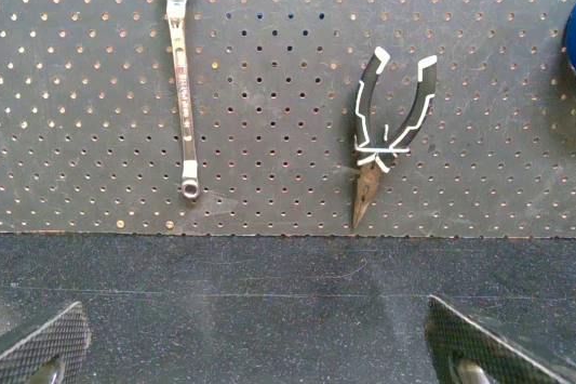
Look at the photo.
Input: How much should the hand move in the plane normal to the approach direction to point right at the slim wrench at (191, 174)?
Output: left: 6.8 cm / down: 6.1 cm
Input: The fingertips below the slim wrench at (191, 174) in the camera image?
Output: yes
